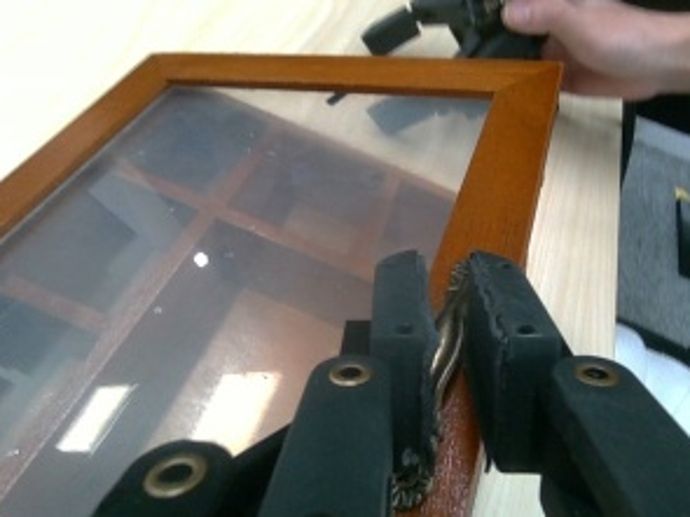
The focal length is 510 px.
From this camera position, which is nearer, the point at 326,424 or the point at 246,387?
the point at 326,424

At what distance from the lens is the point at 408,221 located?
7.23 inches

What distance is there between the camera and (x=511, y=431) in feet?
0.26

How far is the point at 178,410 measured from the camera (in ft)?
0.47

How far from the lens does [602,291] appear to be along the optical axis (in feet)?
1.01

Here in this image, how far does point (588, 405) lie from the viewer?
62 millimetres

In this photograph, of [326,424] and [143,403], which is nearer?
[326,424]

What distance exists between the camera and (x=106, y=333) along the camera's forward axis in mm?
174

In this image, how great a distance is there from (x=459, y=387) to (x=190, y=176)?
0.533ft

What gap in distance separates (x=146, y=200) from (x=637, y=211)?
60.90 inches

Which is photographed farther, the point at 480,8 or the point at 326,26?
the point at 326,26

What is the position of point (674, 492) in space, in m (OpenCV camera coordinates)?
(0.034, 0.024, 0.048)

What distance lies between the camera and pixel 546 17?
29.0 centimetres

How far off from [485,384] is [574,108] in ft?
1.33

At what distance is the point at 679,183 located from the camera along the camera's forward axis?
1544mm

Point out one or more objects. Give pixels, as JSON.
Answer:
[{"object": "small brass handle", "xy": [438, 368]}]

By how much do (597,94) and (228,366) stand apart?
330 millimetres

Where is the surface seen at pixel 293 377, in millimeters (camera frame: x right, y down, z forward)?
(-14, 34, 147)
